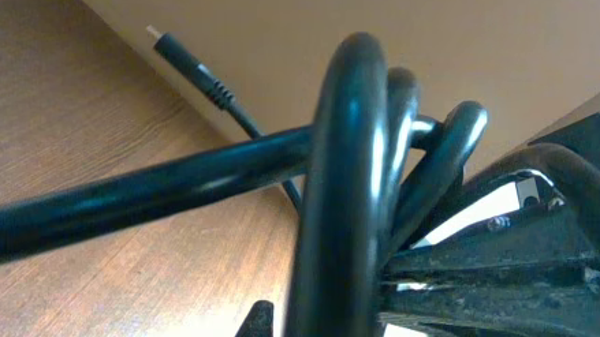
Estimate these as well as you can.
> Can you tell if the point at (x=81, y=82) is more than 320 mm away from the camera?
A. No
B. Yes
B
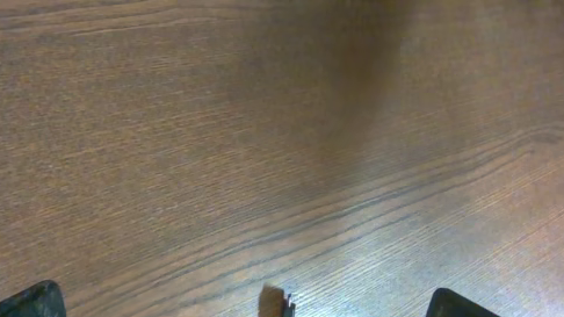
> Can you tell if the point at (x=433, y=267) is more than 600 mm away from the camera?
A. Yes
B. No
B
